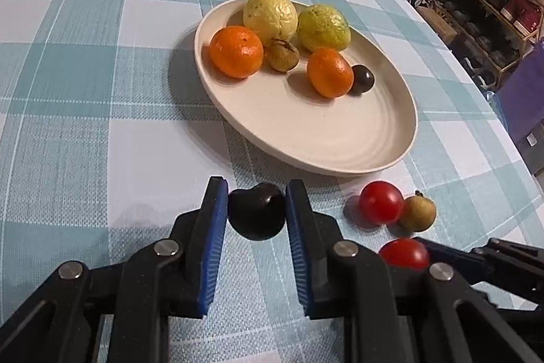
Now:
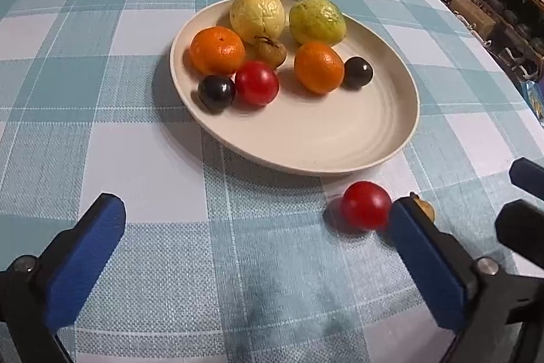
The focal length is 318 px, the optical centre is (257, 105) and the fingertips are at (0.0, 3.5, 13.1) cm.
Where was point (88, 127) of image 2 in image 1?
[105, 123]
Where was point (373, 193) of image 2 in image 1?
[389, 191]
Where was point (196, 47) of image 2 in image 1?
[219, 45]
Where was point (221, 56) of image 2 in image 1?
[246, 56]
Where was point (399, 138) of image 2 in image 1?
[402, 142]
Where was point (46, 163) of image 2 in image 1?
[61, 162]
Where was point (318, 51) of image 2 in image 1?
[332, 57]
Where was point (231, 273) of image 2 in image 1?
[272, 271]
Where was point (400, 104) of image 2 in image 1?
[398, 110]
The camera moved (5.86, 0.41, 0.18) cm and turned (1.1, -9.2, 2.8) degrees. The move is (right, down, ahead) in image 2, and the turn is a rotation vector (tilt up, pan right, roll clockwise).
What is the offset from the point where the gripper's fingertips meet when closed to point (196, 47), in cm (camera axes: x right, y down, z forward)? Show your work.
In image 1: (219, 45)
Lens distortion: small
Corrected for the turn = (219, 45) rotated by (-1.1, 9.2, -2.8) degrees = (268, 52)
Disparity in x = 268 - 196 = 72 px
Pixels from centre = 268 - 257 = 11 px
Depth = (focal length × move right - pixels from centre × move ahead) / disparity = (318 × 5.86 - 11 × 0.18) / 72 = (1863.48 - 1.98) / 72 = 1861.5 / 72 = 25.9 cm
Right of the camera = (x - centre x) × depth / focal length = (196 - 257) × 25.9 / 318 = -5.0 cm
Down from the camera = (y - centre y) × depth / focal length = (47 - 105) × 25.9 / 318 = -4.7 cm
From the fingertips = (right, down, depth) - fingertips = (-5.0, -4.7, 25.9) - (0.0, 3.5, 13.1) = (-5.0, -8.2, 12.8) cm
Would closing now pinch that exact spot? no
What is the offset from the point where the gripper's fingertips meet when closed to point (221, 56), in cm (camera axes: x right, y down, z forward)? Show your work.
In image 1: (246, 56)
Lens distortion: small
Corrected for the turn = (246, 56) rotated by (-1.1, 9.2, -2.8) degrees = (295, 61)
Disparity in x = 295 - 221 = 74 px
Pixels from centre = 295 - 257 = 38 px
Depth = (focal length × move right - pixels from centre × move ahead) / disparity = (318 × 5.86 - 38 × 0.18) / 74 = (1863.48 - 6.84) / 74 = 1856.64 / 74 = 25.1 cm
Right of the camera = (x - centre x) × depth / focal length = (221 - 257) × 25.1 / 318 = -2.8 cm
Down from the camera = (y - centre y) × depth / focal length = (56 - 105) × 25.1 / 318 = -3.9 cm
From the fingertips = (right, down, depth) - fingertips = (-2.8, -3.9, 25.1) - (0.0, 3.5, 13.1) = (-2.8, -7.4, 12.0) cm
Would closing now pinch that exact spot? no
